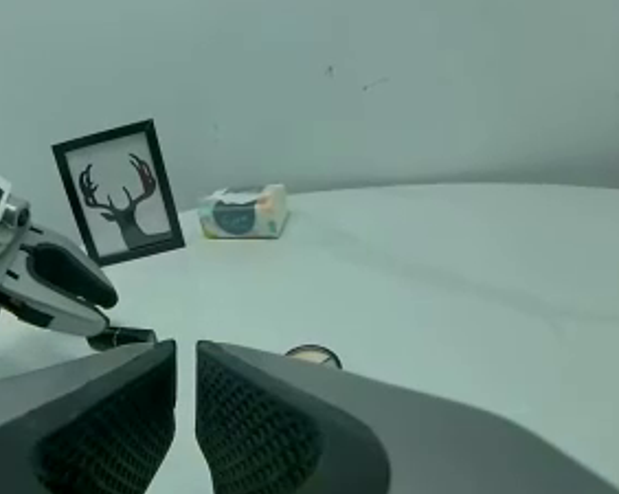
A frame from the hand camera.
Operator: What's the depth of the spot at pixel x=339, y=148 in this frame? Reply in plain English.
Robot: 607 millimetres or so.
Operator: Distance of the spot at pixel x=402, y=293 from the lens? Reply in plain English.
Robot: The camera is 360 millimetres from the spot at pixel x=402, y=293.
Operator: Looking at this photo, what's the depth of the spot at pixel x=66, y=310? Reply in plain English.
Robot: 225 millimetres or so.
